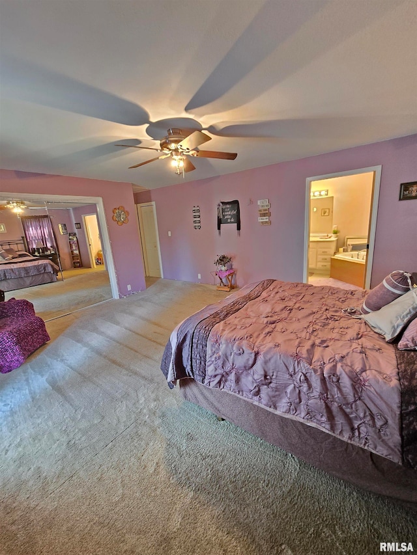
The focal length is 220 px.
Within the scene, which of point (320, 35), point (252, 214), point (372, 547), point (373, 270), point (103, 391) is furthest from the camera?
point (252, 214)

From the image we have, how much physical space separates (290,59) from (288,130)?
122 cm

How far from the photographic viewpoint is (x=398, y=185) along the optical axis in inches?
119

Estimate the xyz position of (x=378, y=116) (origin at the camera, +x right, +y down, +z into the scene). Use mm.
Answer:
(1710, -1628, 2242)

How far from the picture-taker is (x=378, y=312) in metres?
1.50

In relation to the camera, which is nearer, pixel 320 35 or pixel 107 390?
pixel 320 35

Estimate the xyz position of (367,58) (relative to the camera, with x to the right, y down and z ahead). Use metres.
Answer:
(1.02, -1.41, 1.42)

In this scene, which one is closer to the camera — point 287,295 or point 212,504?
point 212,504

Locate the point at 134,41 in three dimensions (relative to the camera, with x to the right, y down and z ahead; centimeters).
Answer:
(-40, -128, 120)

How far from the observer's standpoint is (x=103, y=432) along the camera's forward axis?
1697mm

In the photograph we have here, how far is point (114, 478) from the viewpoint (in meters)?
1.38

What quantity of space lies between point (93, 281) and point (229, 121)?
15.2 ft

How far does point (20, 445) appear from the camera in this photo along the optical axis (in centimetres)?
164

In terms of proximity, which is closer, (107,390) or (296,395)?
(296,395)

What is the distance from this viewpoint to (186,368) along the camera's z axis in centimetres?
170

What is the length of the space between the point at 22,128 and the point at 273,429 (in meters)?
3.25

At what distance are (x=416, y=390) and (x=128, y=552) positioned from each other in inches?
61.1

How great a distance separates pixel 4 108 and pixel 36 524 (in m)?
2.75

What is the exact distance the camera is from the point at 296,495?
1245 millimetres

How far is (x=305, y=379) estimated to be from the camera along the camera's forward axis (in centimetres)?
125

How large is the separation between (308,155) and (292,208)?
840mm

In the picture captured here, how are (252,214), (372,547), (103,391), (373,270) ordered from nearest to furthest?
(372,547) < (103,391) < (373,270) < (252,214)

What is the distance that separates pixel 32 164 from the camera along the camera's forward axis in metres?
3.17
